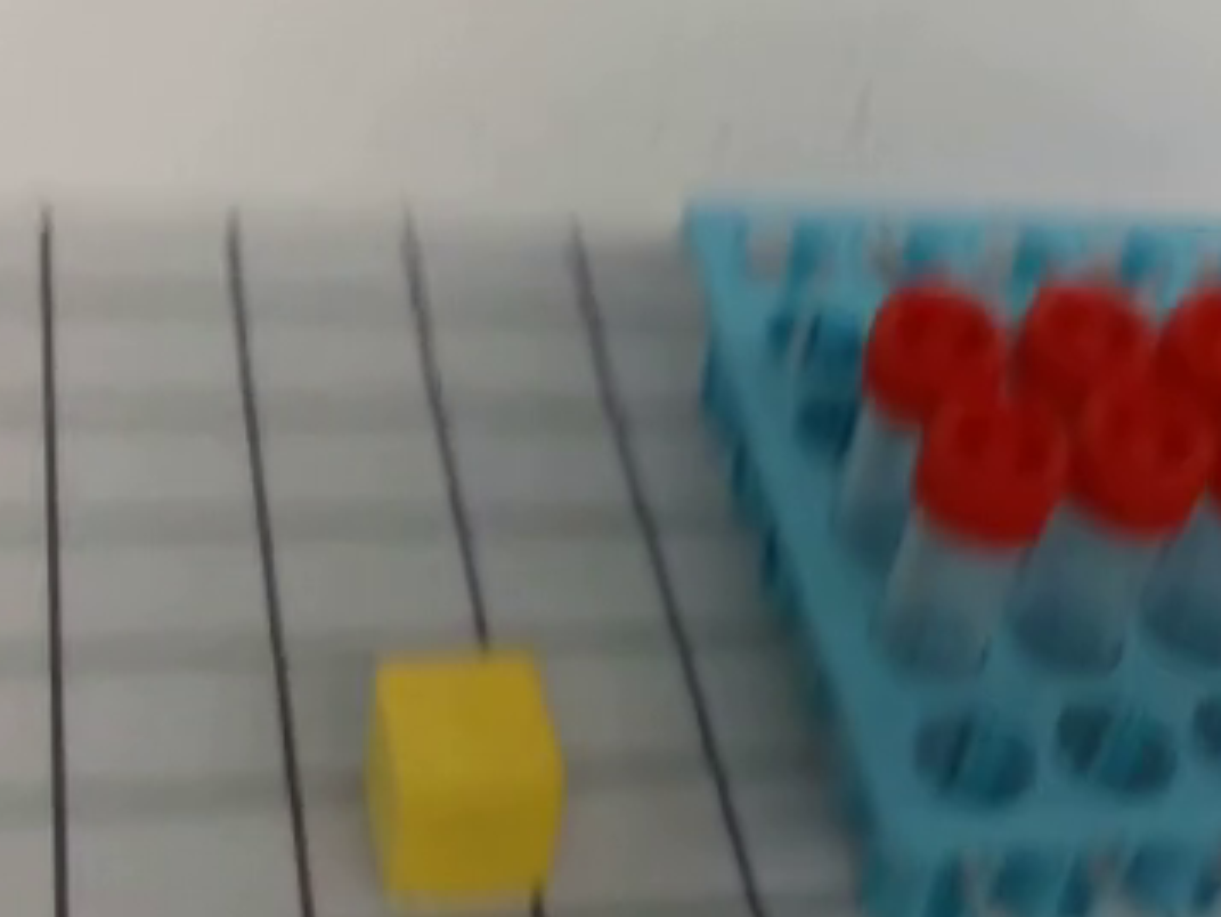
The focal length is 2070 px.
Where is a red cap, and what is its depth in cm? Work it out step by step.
Pixel: (935, 340)
Edge pixels: (867, 346), (998, 368)
Size in pixels = sqrt((998 - 867)^2 + (368 - 346)^2) = 133 px
True size: about 2.9 cm
Depth = focal length * true size / size in pixels = 2070 * 2.9 / 133 = 45.1 cm
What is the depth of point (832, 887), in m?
0.484
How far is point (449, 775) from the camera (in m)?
0.437
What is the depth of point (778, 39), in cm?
60.6
